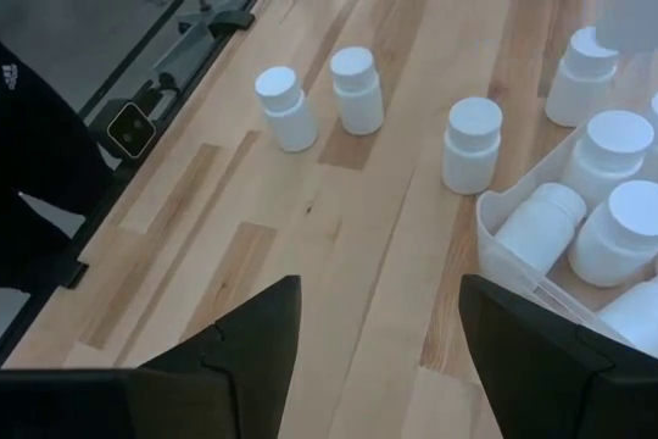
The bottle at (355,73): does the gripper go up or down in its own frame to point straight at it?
up
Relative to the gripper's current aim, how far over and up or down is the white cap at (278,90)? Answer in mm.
left 65 mm and up 43 mm
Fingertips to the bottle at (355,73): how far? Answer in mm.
around 249 mm
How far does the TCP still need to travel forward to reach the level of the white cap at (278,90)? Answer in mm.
around 244 mm
